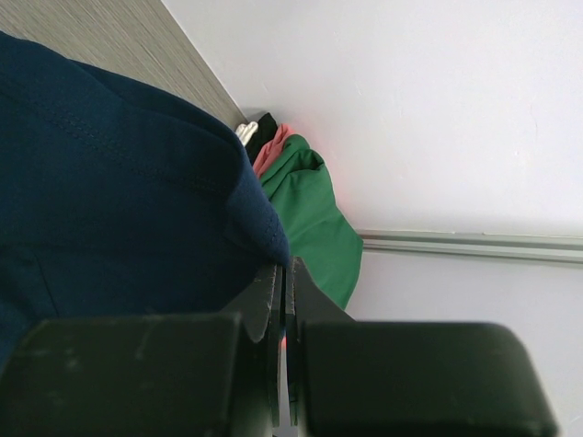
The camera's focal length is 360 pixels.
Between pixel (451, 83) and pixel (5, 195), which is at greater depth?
pixel (451, 83)
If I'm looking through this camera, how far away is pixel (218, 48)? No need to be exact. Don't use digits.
four hundred nineteen millimetres
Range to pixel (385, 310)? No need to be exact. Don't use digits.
five hundred sixty millimetres
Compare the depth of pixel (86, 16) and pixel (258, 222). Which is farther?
pixel (86, 16)
